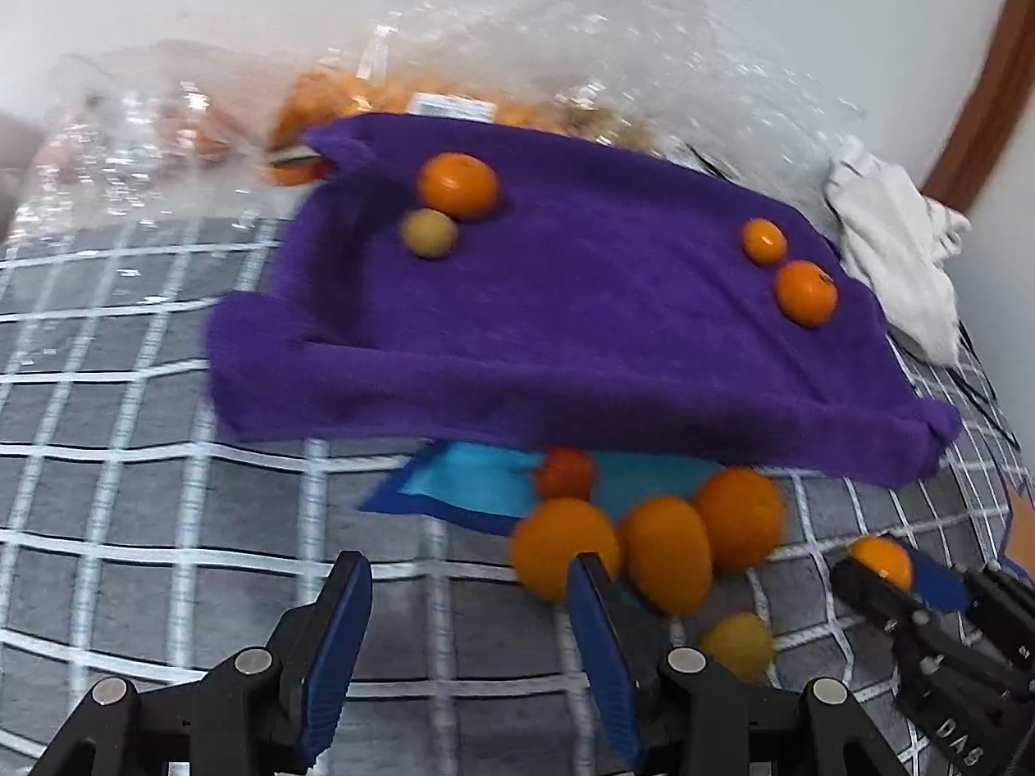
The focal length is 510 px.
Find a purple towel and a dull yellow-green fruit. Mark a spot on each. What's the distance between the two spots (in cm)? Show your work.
Purple towel: at (607, 312), depth ~ 23.3 cm
Dull yellow-green fruit: at (429, 235), depth ~ 22.1 cm
Offset in the image plane ~ 9.1 cm
Depth offset = 23.3 - 22.1 = 1.2 cm
Straight-line distance = sqrt(offset in the image plane**2 + depth offset**2) = sqrt(9.1**2 + 1.2**2) = 9.2 cm
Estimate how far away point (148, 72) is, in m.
0.209
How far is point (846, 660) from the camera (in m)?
0.155
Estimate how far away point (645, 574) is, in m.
0.153
